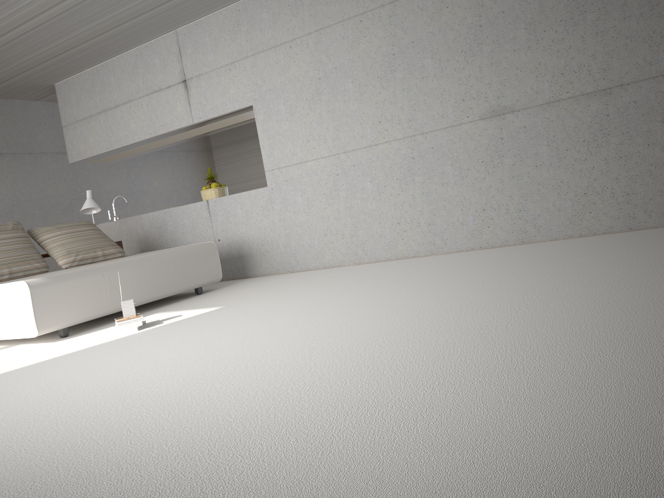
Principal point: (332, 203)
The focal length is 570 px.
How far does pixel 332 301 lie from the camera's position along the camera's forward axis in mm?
3981

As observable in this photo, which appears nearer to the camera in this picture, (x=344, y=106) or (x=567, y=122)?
(x=567, y=122)

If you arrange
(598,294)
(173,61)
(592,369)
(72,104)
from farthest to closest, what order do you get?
1. (72,104)
2. (173,61)
3. (598,294)
4. (592,369)

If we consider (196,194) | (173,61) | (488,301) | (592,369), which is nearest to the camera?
(592,369)

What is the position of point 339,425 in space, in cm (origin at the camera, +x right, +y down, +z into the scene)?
(2, 66, 169)

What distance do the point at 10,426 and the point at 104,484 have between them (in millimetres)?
1020

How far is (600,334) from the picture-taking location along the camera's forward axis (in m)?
2.10

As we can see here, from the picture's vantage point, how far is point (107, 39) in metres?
6.94

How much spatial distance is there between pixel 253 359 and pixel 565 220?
11.0 ft

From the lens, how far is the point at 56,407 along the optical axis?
8.20 feet

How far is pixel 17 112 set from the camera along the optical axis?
872 centimetres

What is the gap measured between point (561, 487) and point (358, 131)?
4934mm

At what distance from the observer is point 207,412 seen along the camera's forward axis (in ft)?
6.70

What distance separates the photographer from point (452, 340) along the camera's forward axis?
239 cm

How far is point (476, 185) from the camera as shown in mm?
5331

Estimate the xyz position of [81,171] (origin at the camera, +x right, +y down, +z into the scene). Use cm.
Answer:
(-415, -52, 950)

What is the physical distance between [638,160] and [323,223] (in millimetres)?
3073

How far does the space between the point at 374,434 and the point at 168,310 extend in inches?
153

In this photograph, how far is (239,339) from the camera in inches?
128

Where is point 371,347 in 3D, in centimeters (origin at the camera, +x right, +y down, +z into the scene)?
(18, 64, 253)

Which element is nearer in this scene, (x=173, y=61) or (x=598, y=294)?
(x=598, y=294)

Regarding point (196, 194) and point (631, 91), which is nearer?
point (631, 91)

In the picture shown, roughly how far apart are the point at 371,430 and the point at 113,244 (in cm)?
556
